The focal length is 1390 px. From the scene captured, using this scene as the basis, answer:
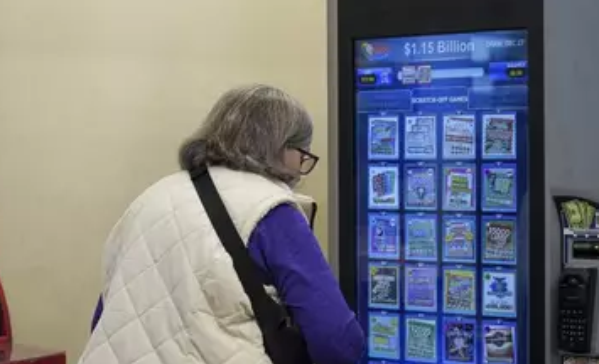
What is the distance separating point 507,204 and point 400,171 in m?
0.33

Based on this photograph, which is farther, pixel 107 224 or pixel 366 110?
pixel 107 224

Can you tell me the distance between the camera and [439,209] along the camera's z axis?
3.57 metres

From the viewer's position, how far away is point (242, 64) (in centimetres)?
515

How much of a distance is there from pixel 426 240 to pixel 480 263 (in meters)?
0.17

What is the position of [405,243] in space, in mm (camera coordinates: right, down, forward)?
(277, 161, 3649)

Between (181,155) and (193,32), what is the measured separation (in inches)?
69.6

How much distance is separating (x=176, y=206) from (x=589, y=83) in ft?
3.40

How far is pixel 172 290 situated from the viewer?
3168 millimetres

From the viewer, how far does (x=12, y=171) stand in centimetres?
462

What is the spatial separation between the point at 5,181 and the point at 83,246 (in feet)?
1.25

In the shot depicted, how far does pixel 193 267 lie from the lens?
3.14 metres

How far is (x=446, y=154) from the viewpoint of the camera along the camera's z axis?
11.6 ft

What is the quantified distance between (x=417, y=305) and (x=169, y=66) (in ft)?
5.65

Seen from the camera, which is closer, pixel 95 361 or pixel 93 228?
pixel 95 361

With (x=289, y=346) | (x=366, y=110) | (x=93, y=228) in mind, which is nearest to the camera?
(x=289, y=346)

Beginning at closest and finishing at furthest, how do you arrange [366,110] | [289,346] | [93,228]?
[289,346] < [366,110] < [93,228]

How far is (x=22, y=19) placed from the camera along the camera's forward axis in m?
4.63

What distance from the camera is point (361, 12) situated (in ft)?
12.0

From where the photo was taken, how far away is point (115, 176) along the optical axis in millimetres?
4877

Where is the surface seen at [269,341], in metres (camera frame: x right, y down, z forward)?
(-0.07, 0.36, 3.12)

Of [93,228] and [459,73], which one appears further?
[93,228]

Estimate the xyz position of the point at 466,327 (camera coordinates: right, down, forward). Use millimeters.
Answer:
(422, 369, 3546)
